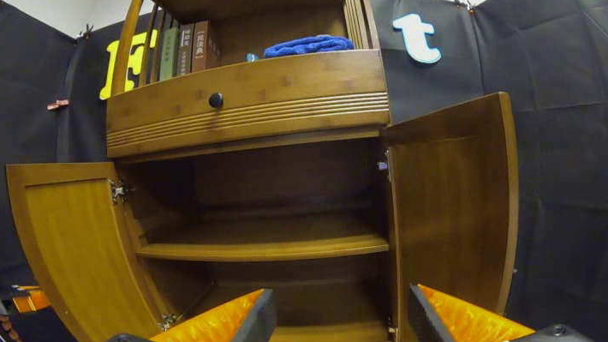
In camera coordinates, the surface at x=362, y=328 has a depth of 540 mm.
In camera coordinates, the surface at x=131, y=153 has a depth of 454 mm.
In camera coordinates, the surface at x=235, y=245 has a depth of 532 mm.
In camera coordinates, the surface at x=354, y=175 has a depth of 788 mm.
In camera coordinates, the surface at x=539, y=27 has a depth of 593 mm.
In camera coordinates, the surface at x=323, y=26 has a depth of 772 mm.
